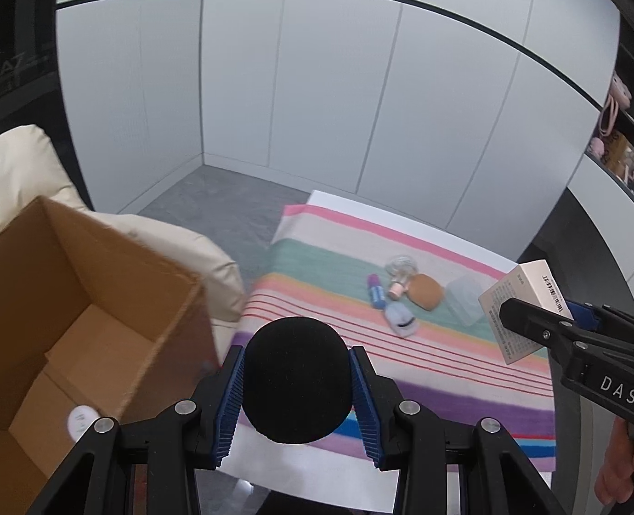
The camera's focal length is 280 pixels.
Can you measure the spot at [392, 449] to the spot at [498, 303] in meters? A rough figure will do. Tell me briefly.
Best guess: 0.13 meters.
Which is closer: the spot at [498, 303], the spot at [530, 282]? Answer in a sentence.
The spot at [530, 282] is closest.
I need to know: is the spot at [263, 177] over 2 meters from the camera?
No.
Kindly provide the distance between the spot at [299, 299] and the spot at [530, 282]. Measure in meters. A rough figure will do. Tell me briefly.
Just about 0.30 meters.
